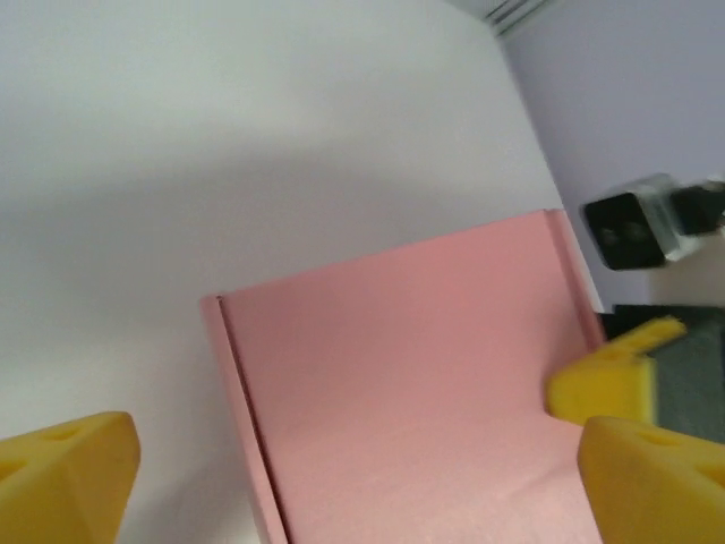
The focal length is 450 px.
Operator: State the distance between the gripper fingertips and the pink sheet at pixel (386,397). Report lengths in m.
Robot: 0.060 meters
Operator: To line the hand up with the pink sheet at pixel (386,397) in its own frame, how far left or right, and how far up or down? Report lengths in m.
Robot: right 0.007 meters, down 0.034 meters
